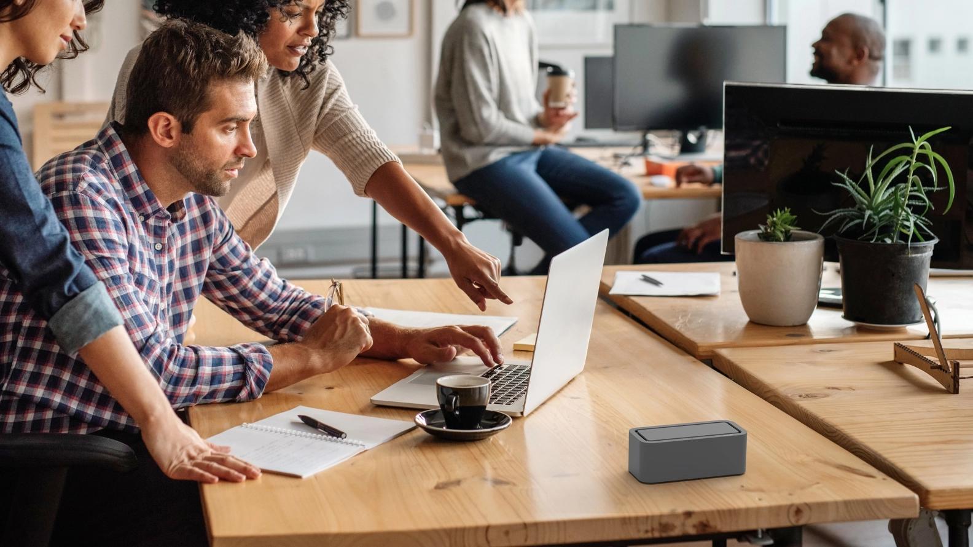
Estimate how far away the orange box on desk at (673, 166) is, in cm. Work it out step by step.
Edge pixels: (643, 160), (720, 165)
Physical span ≈ 31.3 cm
Apparent span = √((720 - 643)² + (165 - 160)²) = 77 px
Focal length ≈ 1040 px
Distance from the camera = focal length · physical span / apparent span = 1040 · 31.3 / 77 = 422.8 cm
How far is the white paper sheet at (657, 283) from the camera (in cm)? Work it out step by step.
Edge pixels: (613, 283), (721, 285)
Physical span ≈ 22.2 cm
Apparent span = √((721 - 613)² + (285 - 283)²) = 108 px
Distance from the camera = focal length · physical span / apparent span = 1040 · 22.2 / 108 = 213.8 cm
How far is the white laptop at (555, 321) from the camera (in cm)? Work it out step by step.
Edge pixels: (375, 405), (606, 229)
Physical span ≈ 40.6 cm
Apparent span = √((606 - 375)² + (405 - 229)²) = 290 px
Distance from the camera = focal length · physical span / apparent span = 1040 · 40.6 / 290 = 145.6 cm
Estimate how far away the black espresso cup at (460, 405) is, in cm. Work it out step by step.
Edge pixels: (463, 374), (463, 429)
Physical span ≈ 6.8 cm
Apparent span = 429 - 374 = 55 px
Distance from the camera = focal length · physical span / apparent span = 1040 · 6.8 / 55 = 128.6 cm
